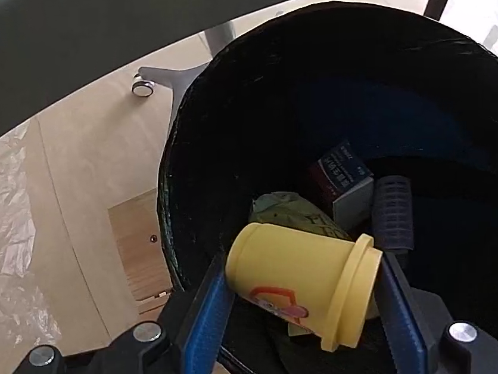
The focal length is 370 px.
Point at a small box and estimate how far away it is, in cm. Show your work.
Location: (341, 176)
Endpoints: (323, 201), (369, 170)
Size in pixels = √((369 - 323)² + (201 - 170)²) = 55 px
Physical size ≈ 5.0 cm
Depth = focal length · physical size / size in pixels = 370 · 5.0 / 55 = 33.6 cm
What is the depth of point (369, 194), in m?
0.339
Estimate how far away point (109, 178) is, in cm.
92.1
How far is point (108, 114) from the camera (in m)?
0.991
